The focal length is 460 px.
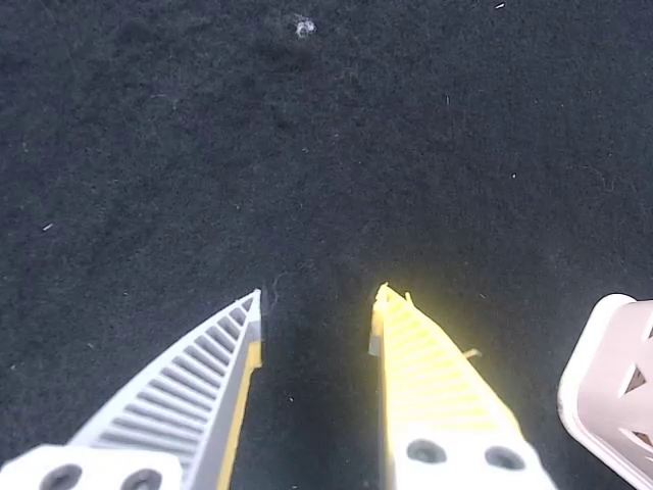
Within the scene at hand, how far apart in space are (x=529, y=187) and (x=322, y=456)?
5.75 inches

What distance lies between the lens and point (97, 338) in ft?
0.49

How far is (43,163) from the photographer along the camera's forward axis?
152 mm

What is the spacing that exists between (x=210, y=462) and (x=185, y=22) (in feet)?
0.50

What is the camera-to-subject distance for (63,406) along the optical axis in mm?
144

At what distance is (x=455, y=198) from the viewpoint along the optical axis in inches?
7.84

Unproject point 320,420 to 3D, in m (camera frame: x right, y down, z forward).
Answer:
(0.002, 0.065, 0.167)

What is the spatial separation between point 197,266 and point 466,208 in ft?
0.38

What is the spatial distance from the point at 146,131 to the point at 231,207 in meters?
0.04

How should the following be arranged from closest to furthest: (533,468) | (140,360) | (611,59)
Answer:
1. (533,468)
2. (140,360)
3. (611,59)

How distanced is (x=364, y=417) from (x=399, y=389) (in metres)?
0.08

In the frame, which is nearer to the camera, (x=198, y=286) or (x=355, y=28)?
(x=198, y=286)

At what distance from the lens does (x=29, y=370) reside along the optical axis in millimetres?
142

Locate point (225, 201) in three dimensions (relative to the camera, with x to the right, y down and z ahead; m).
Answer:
(-0.032, -0.014, 0.169)

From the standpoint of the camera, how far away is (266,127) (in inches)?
6.98

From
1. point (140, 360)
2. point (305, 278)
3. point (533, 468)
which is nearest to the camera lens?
point (533, 468)

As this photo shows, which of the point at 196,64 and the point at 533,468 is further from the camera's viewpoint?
the point at 196,64

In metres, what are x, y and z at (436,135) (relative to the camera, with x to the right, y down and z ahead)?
(0.052, -0.045, 0.201)

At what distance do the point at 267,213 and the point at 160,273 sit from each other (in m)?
0.04

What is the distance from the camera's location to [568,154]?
0.22 m

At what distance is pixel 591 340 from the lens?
0.20 metres

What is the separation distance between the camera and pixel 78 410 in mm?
145

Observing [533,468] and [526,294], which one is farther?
[526,294]
